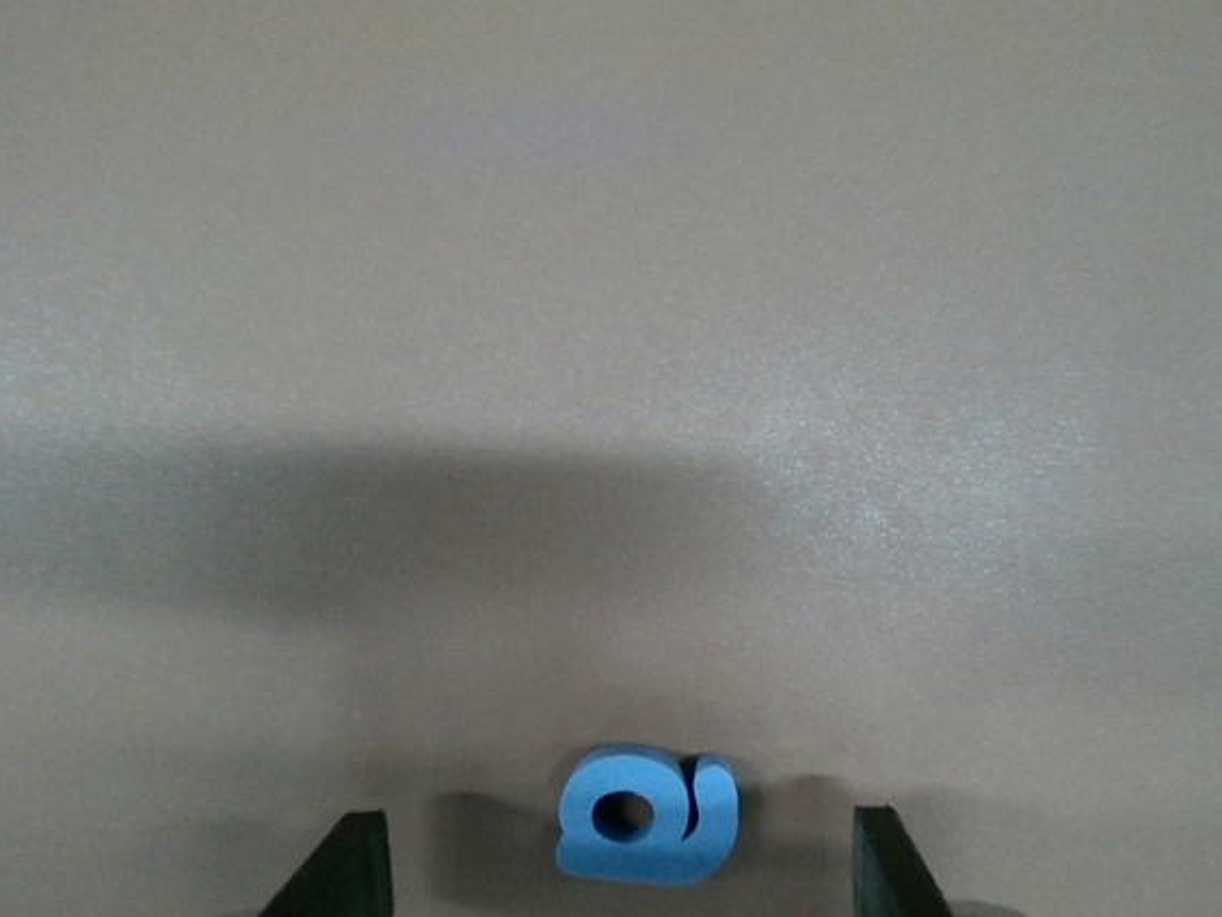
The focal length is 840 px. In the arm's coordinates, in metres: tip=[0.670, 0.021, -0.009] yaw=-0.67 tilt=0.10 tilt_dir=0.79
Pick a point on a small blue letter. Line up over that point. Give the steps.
Small blue letter: at (680, 844)
Spot straight below the gripper: (622, 827)
Gap right in the image ≈ 0.011 m
Gap up in the image ≈ 0.000 m
Image right, in the arm's axes = (cos(yaw), sin(yaw)) = (cos(-0.67), sin(-0.67)) = (0.784, -0.621)
Image up, in the arm's axes = (-sin(yaw), cos(yaw)) = (0.621, 0.784)
Move = gap right · image right + gap up · image up = 0.011 · (0.784, -0.621) + 0.000 · (0.621, 0.784) = (0.009, -0.007) m
New position = tip + move = (0.670, 0.021) + (0.009, -0.007) = (0.679, 0.014) m
Length of the move = √(0.009² + (-0.007)²) = 0.011 m
Already lined up (within 0.02 m)? 0.011 < 0.02, so yes
